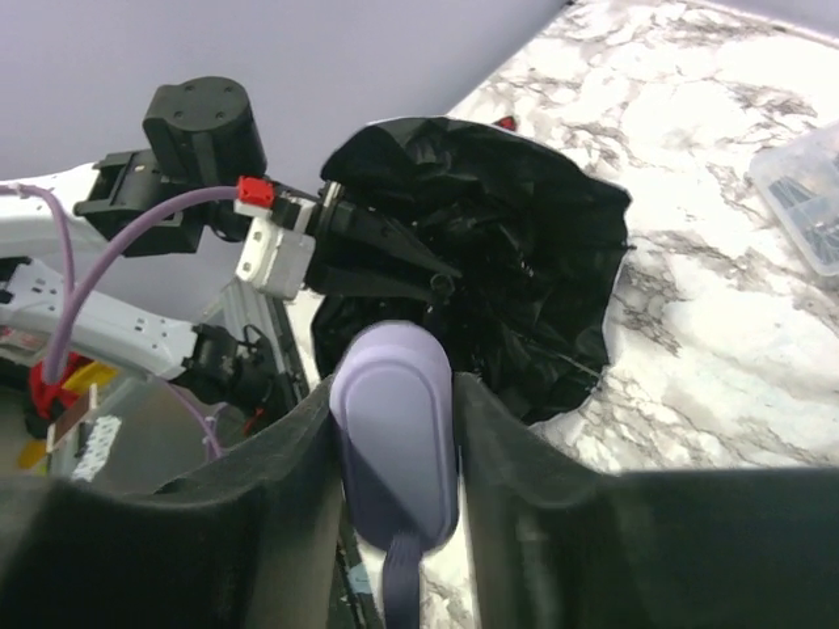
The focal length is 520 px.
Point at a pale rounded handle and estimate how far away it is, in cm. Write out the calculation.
Location: (393, 446)
Edge pixels: (343, 478), (457, 471)
Span in the image = sqrt((457 - 343)**2 + (478 - 471)**2) = 114 px
Real span ~ 2.7 cm
Distance from the camera = focal length * real span / span in the image = 520 * 2.7 / 114 = 12.3 cm
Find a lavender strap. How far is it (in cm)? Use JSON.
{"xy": [400, 583], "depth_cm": 10.6}
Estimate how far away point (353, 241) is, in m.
0.369
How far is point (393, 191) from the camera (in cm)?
40.6
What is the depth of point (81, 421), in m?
1.020
